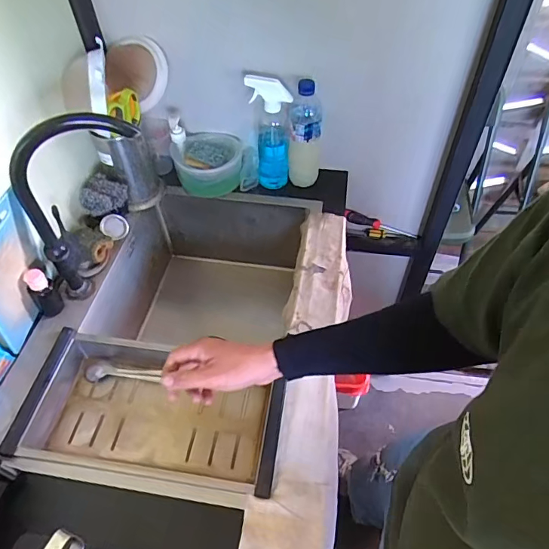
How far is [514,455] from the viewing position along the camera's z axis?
9.47 inches

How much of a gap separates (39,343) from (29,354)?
0.02 metres

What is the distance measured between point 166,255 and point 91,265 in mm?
251

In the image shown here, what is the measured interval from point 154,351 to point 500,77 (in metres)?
0.79

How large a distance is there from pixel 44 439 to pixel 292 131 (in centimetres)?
68.9

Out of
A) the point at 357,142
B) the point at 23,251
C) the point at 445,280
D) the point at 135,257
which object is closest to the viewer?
the point at 445,280

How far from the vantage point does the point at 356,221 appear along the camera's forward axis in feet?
3.60

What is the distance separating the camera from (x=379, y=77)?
853 millimetres

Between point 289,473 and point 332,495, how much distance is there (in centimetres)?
6.4

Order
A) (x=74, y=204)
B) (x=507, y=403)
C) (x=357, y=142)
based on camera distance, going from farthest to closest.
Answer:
1. (x=357, y=142)
2. (x=74, y=204)
3. (x=507, y=403)

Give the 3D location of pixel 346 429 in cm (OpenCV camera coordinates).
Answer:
(25.2, 54.0, 152.2)

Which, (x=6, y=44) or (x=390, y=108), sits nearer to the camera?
(x=6, y=44)

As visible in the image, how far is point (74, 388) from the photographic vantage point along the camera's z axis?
718 mm

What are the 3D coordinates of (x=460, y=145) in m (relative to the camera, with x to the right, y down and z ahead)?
(0.401, -0.279, 0.927)

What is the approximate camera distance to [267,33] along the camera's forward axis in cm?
66.8

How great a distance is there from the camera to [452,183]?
3.363ft

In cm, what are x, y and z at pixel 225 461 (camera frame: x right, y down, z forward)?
(-7.2, 27.7, 64.8)

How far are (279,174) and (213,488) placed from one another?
0.63m

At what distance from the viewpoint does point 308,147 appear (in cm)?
87.5

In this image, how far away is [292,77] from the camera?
839 millimetres

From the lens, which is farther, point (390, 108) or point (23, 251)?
point (390, 108)

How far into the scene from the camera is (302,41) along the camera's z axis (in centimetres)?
68.5

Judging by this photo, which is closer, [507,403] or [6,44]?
[507,403]
